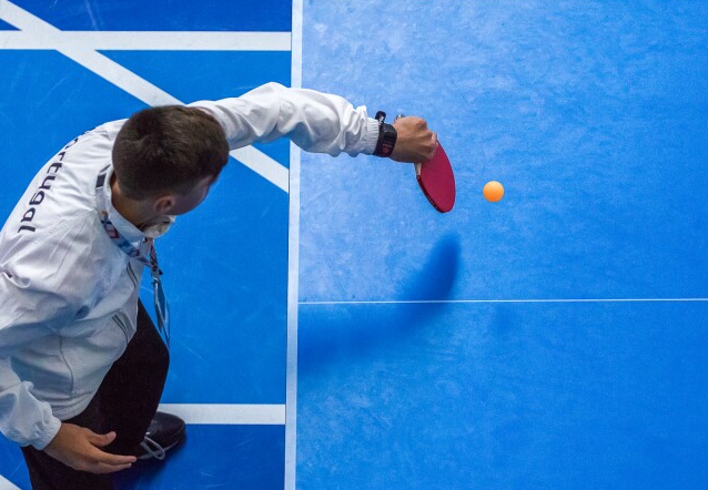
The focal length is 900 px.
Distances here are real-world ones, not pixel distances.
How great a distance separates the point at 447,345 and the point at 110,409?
66.4 inches

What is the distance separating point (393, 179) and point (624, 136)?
4.26 feet

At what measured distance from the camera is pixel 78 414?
3852 mm

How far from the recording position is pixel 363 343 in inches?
184

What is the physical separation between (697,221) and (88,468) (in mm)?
3261

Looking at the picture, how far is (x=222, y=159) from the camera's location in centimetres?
330

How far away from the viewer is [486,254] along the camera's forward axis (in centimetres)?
480

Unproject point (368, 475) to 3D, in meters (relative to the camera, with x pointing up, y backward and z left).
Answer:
(-1.12, -4.40, -0.07)

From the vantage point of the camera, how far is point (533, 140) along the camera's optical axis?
16.4 feet

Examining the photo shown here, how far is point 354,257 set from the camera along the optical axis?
4.84m

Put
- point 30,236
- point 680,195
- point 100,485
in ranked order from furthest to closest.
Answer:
point 680,195 > point 100,485 > point 30,236

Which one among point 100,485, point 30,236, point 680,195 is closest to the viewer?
point 30,236

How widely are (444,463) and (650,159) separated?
6.57 ft

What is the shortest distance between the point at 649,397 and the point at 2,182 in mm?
3780

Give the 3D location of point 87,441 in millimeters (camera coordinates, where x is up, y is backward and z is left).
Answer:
(-786, -3641, 1064)

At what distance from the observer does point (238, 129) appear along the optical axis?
12.8 feet

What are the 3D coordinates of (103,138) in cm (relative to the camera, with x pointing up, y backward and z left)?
(43, -366, 100)

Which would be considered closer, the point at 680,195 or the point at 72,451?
the point at 72,451

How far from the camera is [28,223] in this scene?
329 centimetres

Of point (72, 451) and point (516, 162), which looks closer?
point (72, 451)

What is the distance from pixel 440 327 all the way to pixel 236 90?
195cm

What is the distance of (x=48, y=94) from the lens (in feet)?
18.0
